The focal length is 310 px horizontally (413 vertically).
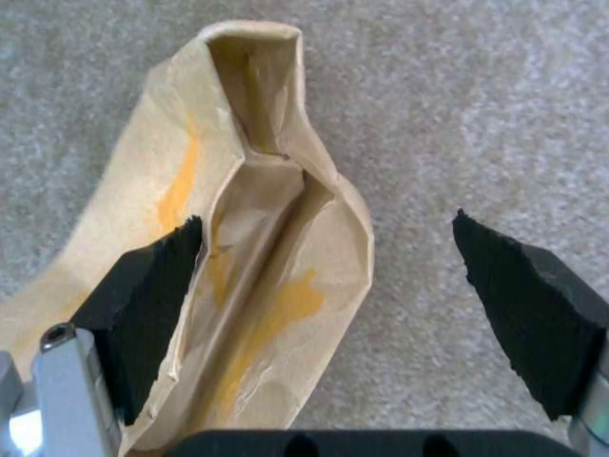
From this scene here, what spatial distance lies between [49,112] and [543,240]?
0.931ft

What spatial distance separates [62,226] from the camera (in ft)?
0.603

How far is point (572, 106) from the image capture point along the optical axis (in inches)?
6.29

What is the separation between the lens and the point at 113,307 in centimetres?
7.6

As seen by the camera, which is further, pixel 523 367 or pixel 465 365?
pixel 465 365

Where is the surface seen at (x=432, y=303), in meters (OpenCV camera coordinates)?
(0.068, 0.030, 0.167)

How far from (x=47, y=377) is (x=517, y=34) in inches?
8.47

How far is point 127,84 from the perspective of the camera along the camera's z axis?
0.590 feet

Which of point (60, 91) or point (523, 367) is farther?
point (60, 91)

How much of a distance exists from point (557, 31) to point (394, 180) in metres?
0.100

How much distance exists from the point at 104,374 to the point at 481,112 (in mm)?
183

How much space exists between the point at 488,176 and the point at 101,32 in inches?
8.94

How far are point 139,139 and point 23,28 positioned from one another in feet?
0.299

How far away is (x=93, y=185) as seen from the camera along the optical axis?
0.182 m

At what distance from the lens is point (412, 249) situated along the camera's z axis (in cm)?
16.7

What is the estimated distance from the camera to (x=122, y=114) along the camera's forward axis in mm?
180

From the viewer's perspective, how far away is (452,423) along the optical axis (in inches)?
6.56

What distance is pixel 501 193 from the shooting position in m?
0.164

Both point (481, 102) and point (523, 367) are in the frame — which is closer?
point (523, 367)

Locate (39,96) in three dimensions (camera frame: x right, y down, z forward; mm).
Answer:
(-159, -60, 184)

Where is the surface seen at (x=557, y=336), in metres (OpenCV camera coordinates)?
(0.064, 0.020, 0.079)
